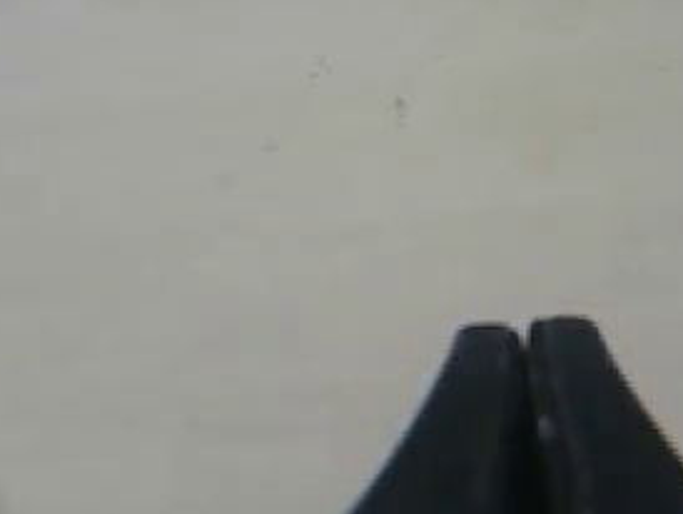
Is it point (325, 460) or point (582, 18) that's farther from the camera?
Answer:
point (582, 18)
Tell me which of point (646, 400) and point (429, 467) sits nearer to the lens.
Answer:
point (429, 467)
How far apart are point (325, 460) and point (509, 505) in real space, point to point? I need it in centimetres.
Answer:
30 cm
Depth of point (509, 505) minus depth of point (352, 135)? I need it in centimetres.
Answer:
-44 cm
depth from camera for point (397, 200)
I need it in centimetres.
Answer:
48 cm
